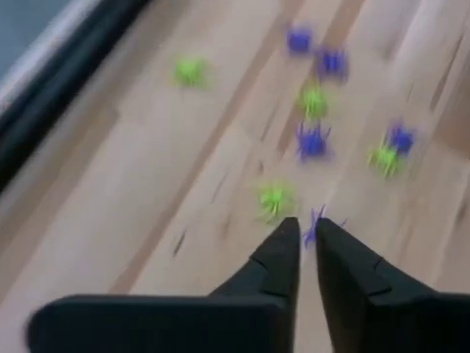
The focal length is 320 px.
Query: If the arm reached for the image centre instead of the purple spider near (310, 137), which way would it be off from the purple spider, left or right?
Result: left
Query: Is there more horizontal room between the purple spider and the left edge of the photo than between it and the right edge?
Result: yes
